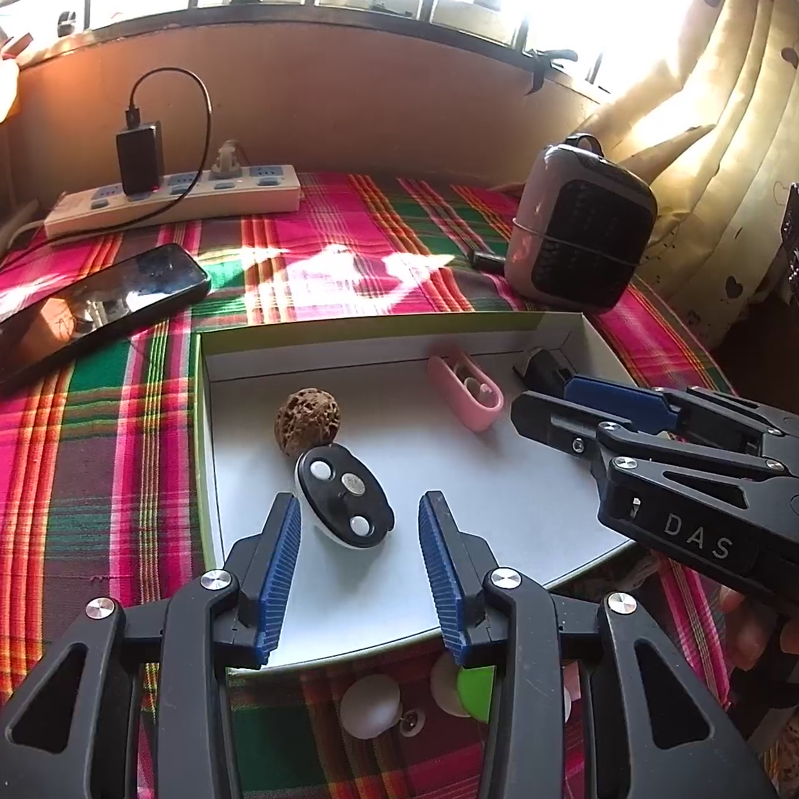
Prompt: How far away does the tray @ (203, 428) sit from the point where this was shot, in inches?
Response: 6.0 in

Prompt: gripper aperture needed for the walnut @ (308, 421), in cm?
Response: 3.0 cm

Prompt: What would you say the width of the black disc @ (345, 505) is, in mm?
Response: 46 mm

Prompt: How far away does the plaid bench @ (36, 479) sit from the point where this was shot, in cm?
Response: 14.8 cm

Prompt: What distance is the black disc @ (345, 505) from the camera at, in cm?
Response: 14.8 cm

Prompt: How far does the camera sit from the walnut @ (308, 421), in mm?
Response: 160 mm

